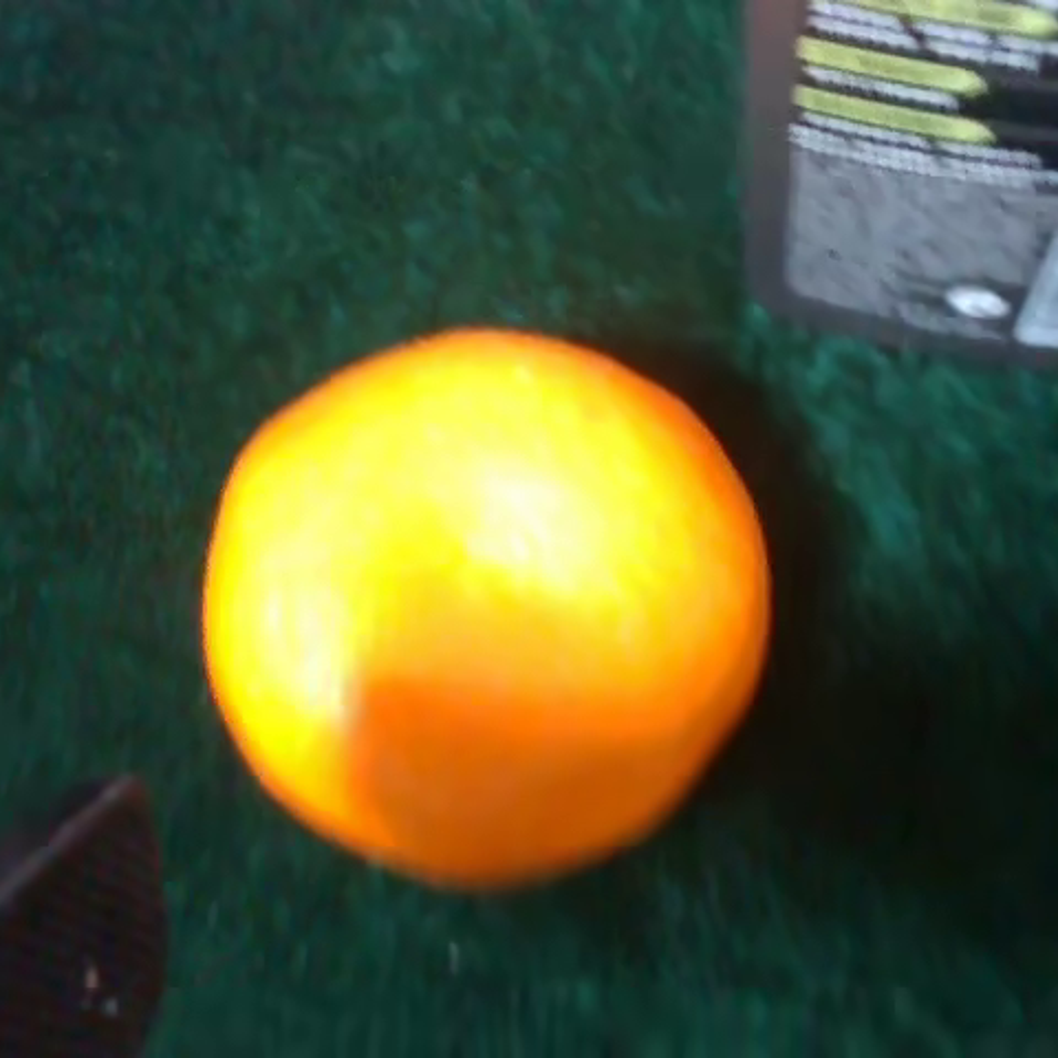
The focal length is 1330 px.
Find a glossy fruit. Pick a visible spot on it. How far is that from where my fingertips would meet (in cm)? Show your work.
Where the fingertips would meet: pixel (661, 862), depth ≈ 12.4 cm
Glossy fruit: pixel (488, 600), depth ≈ 15.9 cm
Forward = object depth - fingertip depth = 15.9 - 12.4 = 3.5 cm
Right of the fingertips ≈ -2.0 cm
Down from the fingertips ≈ -2.3 cm
Total distance = √(forward² + right² + down²) = √(3.5² + (-2.0)² + (-2.3)²) = 4.6 cm
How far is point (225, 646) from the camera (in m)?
0.170
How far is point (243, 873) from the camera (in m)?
0.208
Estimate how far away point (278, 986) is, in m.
0.204
